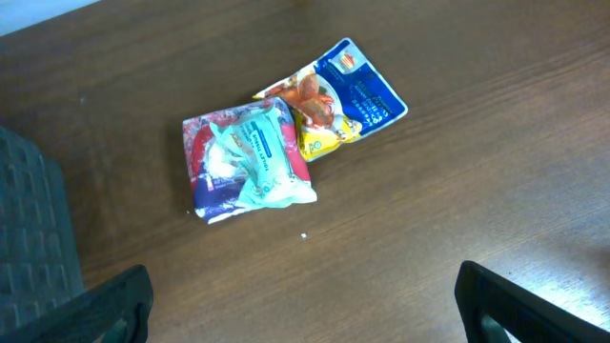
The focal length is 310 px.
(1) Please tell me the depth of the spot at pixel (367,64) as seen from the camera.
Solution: About 43.0cm
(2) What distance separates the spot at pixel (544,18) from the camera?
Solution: About 45.3cm
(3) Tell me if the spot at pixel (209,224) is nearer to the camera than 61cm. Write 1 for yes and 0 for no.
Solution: 1
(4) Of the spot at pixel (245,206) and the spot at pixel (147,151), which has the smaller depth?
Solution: The spot at pixel (245,206)
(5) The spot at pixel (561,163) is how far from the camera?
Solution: About 39.3cm
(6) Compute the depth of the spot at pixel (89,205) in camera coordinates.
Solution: About 40.3cm
